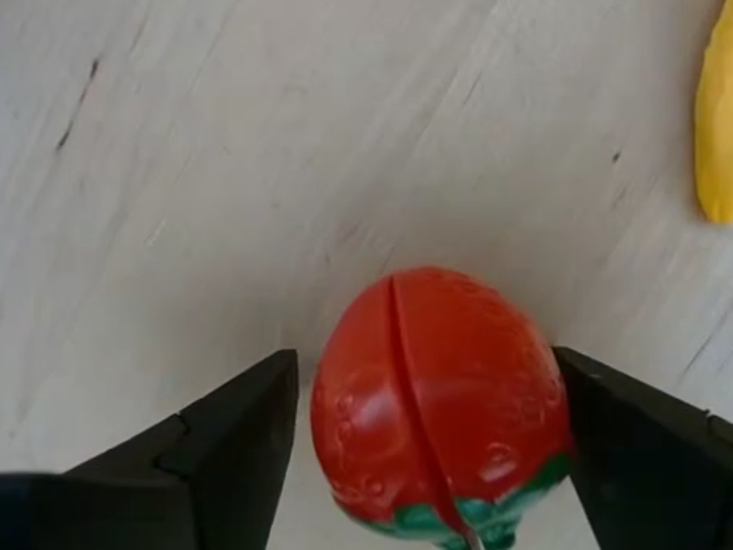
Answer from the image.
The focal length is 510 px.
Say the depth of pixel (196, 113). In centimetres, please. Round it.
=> The camera is separated from pixel (196, 113) by 10 centimetres.
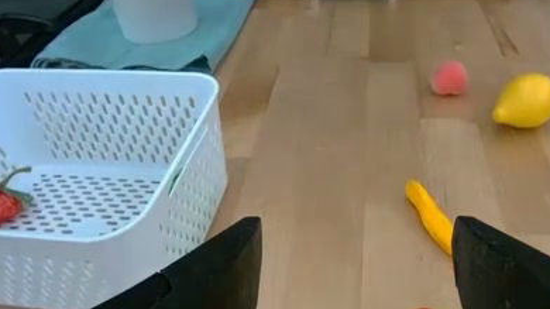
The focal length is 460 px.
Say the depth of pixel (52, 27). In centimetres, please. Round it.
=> The camera is separated from pixel (52, 27) by 59 centimetres.
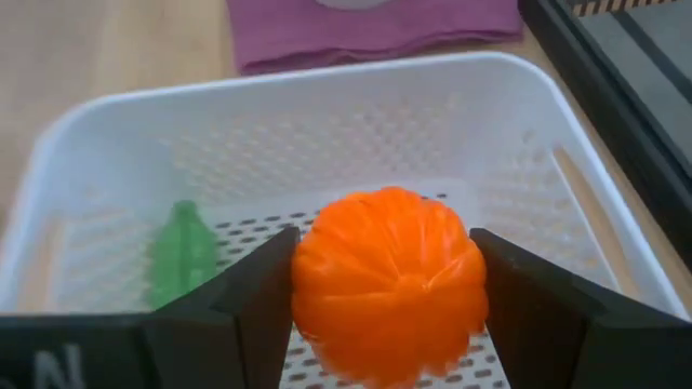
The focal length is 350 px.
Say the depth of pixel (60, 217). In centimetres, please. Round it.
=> The camera is separated from pixel (60, 217) by 12 centimetres.
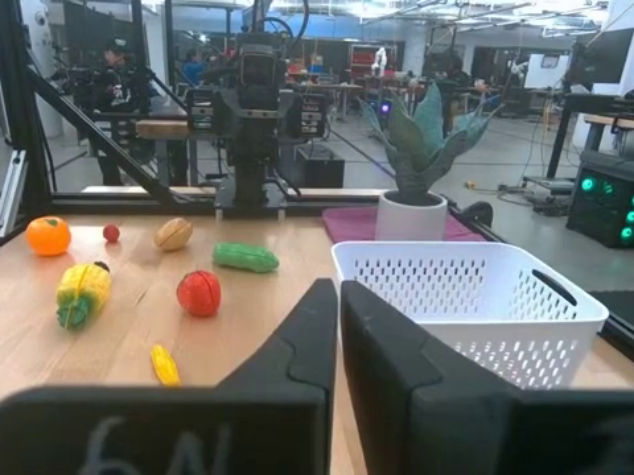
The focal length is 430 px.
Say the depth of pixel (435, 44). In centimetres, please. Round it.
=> The camera is separated from pixel (435, 44) by 424 centimetres.
